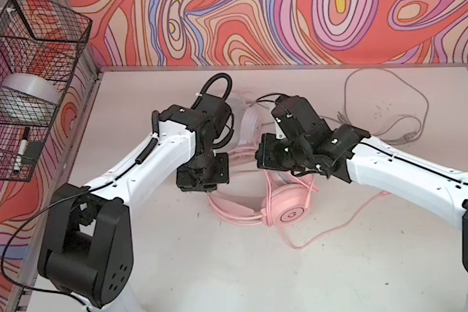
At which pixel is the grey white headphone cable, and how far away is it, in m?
(427, 111), 1.141 m
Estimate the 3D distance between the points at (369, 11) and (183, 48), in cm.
56.0
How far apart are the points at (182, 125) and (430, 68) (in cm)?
94.3
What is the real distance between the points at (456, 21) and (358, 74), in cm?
31.4
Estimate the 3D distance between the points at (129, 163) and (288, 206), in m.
0.359
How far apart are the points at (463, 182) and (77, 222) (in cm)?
48.9
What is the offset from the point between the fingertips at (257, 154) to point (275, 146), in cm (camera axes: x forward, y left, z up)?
-9.6, -3.8, 2.7
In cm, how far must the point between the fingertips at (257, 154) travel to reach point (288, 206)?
13.2
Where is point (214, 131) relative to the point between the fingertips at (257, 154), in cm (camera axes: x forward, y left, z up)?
-17.8, 6.7, 5.9
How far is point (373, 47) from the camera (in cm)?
124.7
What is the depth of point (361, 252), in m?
0.875
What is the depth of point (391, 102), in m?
1.162
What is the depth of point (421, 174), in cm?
53.5
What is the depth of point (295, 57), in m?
1.265
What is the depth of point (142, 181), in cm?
51.7
